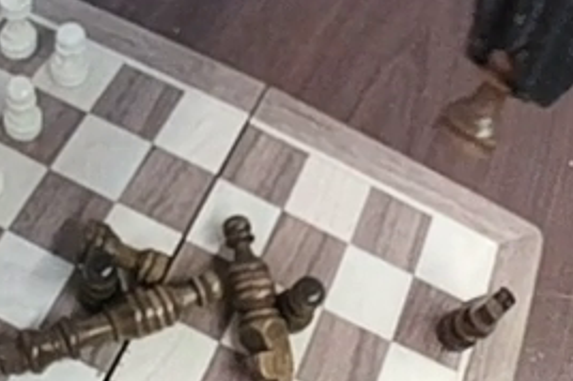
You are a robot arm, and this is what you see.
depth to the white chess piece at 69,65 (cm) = 28.7
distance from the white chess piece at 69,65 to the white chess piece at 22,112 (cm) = 3.1
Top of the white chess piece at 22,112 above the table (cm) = 5.1
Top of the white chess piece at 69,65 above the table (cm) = 5.2
